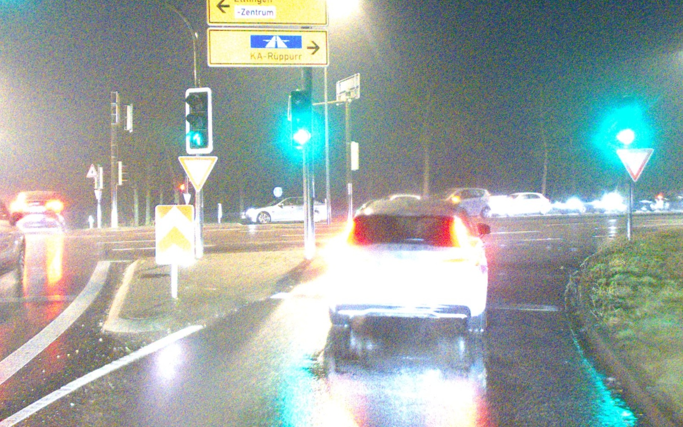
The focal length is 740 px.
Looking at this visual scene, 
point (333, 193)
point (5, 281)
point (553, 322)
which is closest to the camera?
point (553, 322)

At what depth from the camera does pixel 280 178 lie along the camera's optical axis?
51.4 meters

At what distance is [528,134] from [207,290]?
47.8m

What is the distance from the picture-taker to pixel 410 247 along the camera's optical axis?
7624 mm

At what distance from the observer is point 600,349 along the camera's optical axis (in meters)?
7.48

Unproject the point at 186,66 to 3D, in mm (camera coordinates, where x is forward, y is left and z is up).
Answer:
(15303, 3184, 2886)

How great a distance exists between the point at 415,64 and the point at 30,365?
47776mm

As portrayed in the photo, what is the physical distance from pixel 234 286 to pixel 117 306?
6.18ft

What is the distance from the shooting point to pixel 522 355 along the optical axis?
723 centimetres

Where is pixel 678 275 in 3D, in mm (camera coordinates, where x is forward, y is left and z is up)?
(12329, -5675, -998)

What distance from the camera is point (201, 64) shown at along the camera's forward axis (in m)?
15.3

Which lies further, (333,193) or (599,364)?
(333,193)

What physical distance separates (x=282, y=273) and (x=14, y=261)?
4.36 m

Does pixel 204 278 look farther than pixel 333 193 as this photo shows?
No

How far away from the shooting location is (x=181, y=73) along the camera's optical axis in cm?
1512

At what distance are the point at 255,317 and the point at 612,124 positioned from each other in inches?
453

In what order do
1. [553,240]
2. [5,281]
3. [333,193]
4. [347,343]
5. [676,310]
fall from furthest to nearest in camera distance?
[333,193] → [553,240] → [5,281] → [676,310] → [347,343]

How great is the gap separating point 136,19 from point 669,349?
24.1ft

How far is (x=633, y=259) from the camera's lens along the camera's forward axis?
14.3m

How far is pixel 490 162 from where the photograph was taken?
66089 millimetres

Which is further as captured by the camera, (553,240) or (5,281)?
(553,240)

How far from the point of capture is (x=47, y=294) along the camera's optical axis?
11751mm

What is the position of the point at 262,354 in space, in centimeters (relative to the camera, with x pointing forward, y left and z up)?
(725, 77, -131)
